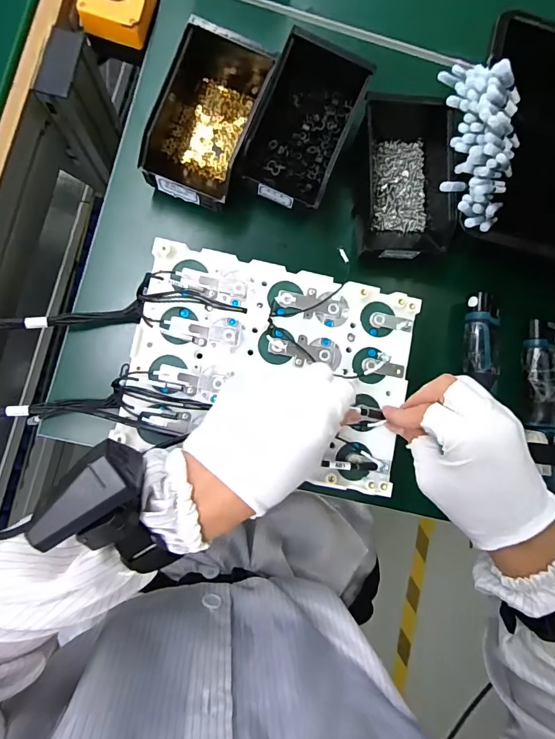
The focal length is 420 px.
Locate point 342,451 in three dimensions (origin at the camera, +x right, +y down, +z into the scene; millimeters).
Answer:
(56, 71, 357)

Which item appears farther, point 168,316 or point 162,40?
point 162,40

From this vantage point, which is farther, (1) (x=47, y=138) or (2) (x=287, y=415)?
(1) (x=47, y=138)

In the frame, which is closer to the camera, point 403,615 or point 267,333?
point 267,333

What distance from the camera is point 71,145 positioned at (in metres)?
0.57

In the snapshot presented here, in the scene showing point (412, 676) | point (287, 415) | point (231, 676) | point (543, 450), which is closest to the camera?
point (287, 415)

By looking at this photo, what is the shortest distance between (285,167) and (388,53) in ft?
0.66

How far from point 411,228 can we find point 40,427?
0.50 metres

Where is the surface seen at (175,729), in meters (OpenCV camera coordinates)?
(-0.068, 0.239, 0.275)

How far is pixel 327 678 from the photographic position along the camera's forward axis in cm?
35.2

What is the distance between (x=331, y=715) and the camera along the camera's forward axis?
0.31m

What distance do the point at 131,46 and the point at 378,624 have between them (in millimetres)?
1371

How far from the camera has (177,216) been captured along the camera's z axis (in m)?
0.51

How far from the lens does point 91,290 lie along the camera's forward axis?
492mm

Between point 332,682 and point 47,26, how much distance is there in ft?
2.37

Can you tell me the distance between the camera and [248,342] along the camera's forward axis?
35.7cm

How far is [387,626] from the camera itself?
3.871 ft

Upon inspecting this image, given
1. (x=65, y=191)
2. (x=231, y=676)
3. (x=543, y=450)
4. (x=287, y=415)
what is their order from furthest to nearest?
(x=65, y=191) > (x=543, y=450) > (x=231, y=676) > (x=287, y=415)

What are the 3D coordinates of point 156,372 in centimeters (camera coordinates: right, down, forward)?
(-9.9, 0.3, 34.0)

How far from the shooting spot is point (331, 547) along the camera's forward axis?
526 millimetres

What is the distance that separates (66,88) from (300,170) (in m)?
0.28

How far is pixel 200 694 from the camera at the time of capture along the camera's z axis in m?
0.31

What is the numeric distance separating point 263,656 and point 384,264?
0.44 m
